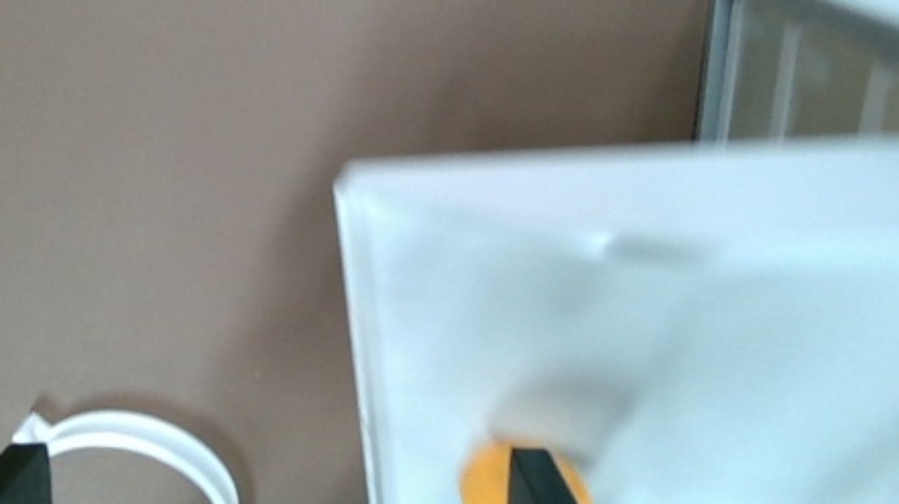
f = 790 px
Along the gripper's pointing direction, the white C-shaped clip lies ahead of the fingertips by 364 millimeters.
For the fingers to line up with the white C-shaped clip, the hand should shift 143 millimeters to the left.
